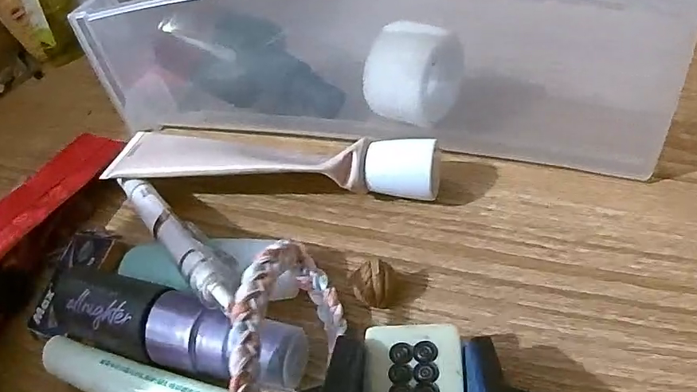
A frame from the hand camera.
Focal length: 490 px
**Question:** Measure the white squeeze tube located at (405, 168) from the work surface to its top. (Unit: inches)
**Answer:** 0.8 inches

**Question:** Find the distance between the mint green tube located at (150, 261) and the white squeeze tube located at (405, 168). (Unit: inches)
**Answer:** 3.8 inches

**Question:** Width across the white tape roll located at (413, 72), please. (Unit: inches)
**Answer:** 1.4 inches

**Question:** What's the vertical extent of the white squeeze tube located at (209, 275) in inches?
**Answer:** 1.1 inches

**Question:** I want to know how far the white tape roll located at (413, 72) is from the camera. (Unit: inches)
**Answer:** 6.5 inches

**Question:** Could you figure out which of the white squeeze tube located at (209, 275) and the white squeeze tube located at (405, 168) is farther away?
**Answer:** the white squeeze tube located at (405, 168)

